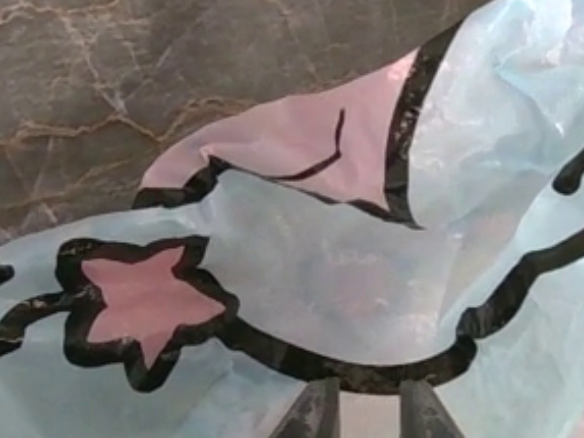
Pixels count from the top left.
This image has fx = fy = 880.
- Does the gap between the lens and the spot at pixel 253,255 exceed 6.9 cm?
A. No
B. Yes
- B
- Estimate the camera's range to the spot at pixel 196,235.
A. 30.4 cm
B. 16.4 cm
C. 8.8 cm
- B
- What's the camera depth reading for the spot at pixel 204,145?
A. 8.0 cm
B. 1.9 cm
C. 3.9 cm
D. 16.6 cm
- D
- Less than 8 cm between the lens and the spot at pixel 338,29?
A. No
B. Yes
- A
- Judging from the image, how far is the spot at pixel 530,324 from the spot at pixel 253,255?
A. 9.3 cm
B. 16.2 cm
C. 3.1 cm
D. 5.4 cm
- D
